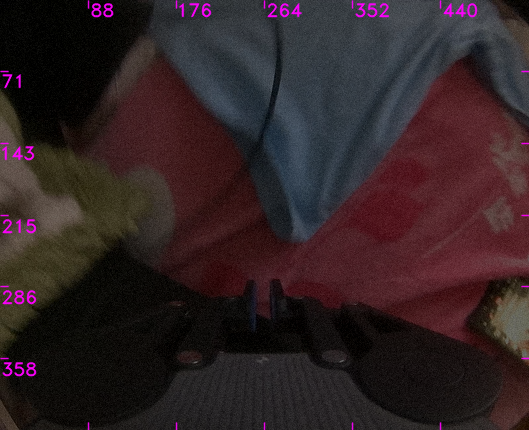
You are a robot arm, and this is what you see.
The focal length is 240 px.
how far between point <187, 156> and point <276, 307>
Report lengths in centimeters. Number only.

14.3

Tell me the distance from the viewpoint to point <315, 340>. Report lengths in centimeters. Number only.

6.4

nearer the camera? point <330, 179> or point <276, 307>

point <276, 307>

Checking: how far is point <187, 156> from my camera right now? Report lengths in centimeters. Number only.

18.5

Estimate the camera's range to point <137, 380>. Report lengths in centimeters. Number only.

4.3

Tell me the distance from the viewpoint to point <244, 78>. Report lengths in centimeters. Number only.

17.9

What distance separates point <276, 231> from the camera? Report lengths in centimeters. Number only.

16.9

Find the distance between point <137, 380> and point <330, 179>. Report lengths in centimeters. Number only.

15.6

